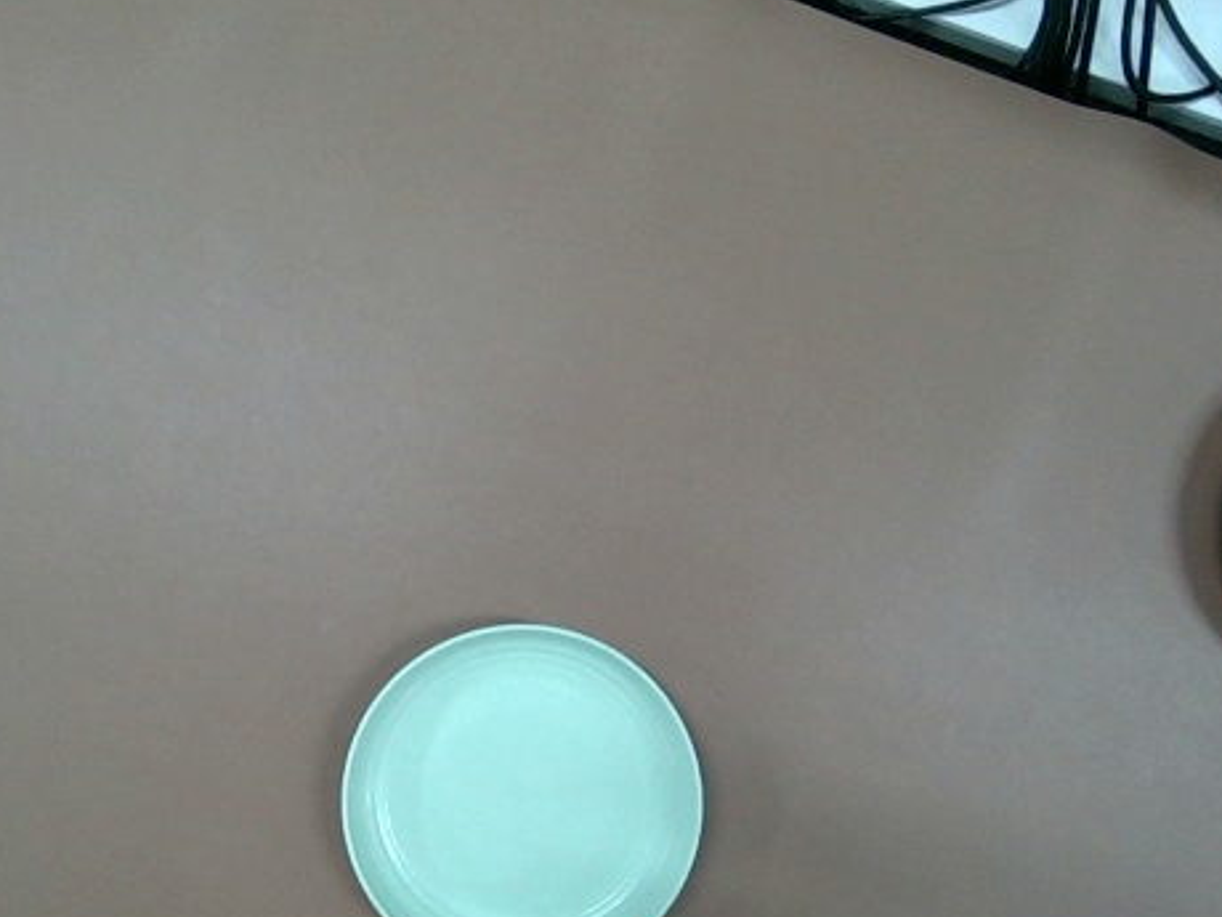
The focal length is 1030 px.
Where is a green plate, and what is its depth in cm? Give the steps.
Location: (524, 788)
Endpoints: (344, 804), (702, 804)
Size in pixels = 702 - 344 = 358 px
True size ≈ 20.0 cm
Distance from the camera = focal length · true size / size in pixels = 1030 · 20.0 / 358 = 57.5 cm
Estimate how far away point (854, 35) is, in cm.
58.1
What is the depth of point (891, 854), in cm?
59.8
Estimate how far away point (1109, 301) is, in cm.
58.7
